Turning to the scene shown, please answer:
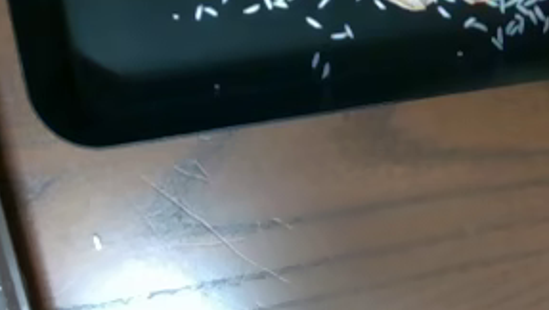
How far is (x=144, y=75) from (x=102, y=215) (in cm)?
6.5

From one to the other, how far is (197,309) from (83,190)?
2.96 inches

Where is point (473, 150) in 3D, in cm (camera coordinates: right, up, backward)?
(8.8, 0.2, -28.1)

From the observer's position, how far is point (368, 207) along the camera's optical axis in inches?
11.09

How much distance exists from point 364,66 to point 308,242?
8.2 cm

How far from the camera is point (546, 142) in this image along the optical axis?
284 millimetres

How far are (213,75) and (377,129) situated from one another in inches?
2.98

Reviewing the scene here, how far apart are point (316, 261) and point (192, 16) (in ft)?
0.398

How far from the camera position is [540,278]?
295 millimetres

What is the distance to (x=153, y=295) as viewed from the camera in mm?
280

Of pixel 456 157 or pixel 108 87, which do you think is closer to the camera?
pixel 108 87

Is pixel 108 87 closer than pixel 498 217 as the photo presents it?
Yes

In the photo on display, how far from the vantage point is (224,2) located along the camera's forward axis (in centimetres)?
25.7

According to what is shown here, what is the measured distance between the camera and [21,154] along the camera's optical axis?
0.263 meters

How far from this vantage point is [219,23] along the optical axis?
0.848 ft

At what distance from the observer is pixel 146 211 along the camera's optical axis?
0.894ft

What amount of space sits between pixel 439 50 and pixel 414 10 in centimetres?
2.0

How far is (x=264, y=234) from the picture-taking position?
0.917 feet

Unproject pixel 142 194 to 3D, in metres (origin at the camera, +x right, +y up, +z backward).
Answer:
(-0.059, -0.017, -0.271)

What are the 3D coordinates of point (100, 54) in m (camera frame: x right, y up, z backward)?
(-0.073, 0.042, -0.256)

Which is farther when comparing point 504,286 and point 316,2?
point 504,286
